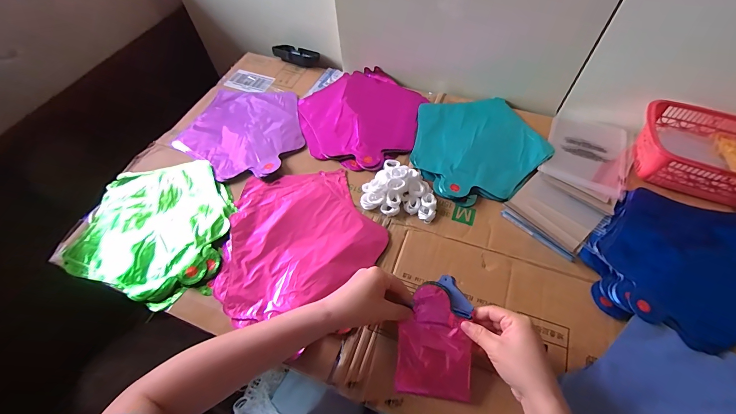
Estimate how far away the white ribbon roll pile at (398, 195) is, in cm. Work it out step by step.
Edge pixels: (361, 186), (437, 201)
True size ≈ 12.4 cm
Size in pixels = √((437 − 361)² + (201 − 186)²) = 77 px
Focal length ≈ 330 px
Depth = focal length × true size / size in pixels = 330 × 12.4 / 77 = 53.1 cm
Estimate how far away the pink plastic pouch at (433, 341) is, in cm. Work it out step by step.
Edge pixels: (437, 283), (428, 396)
True size ≈ 14.1 cm
Size in pixels = √((437 − 428)² + (396 − 283)²) = 113 px
Depth = focal length × true size / size in pixels = 330 × 14.1 / 113 = 41.2 cm
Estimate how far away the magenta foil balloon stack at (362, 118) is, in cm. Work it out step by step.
Edge pixels: (297, 103), (427, 102)
True size ≈ 25.5 cm
Size in pixels = √((427 − 297)² + (103 − 102)²) = 130 px
Depth = focal length × true size / size in pixels = 330 × 25.5 / 130 = 64.7 cm
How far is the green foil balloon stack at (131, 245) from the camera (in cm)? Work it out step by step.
Edge pixels: (205, 160), (141, 302)
True size ≈ 24.7 cm
Size in pixels = √((205 − 141)² + (302 − 160)²) = 156 px
Depth = focal length × true size / size in pixels = 330 × 24.7 / 156 = 52.2 cm
